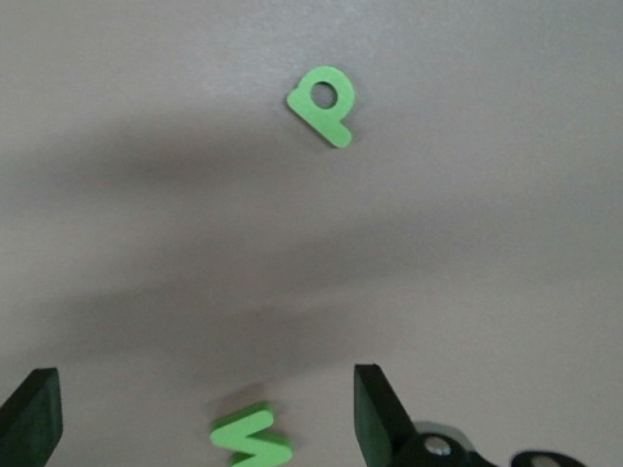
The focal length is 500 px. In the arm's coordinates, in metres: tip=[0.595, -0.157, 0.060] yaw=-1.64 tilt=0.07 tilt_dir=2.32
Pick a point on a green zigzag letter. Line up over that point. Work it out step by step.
Green zigzag letter: pixel (261, 450)
Where the gripper would land: (222, 299)
Error right in the picture ≈ 0.017 m
Error up in the picture ≈ -0.074 m
Picture right, in the arm's axes = (cos(yaw), sin(yaw)) = (cos(-1.64), sin(-1.64)) = (-0.069, -0.998)
Picture up, in the arm's axes = (-sin(yaw), cos(yaw)) = (0.998, -0.069)
Move = error right × picture right + error up × picture up = 0.017 × (-0.069, -0.998) + (-0.074) × (0.998, -0.069) = (-0.075, -0.012) m
Goal = tip + move = (0.595, -0.157) + (-0.075, -0.012) = (0.520, -0.169) m
Length of the move = √((-0.075)² + (-0.012)²) = 0.076 m
Lined up before moving (within 0.02 m)? 0.076 ≥ 0.02, so no
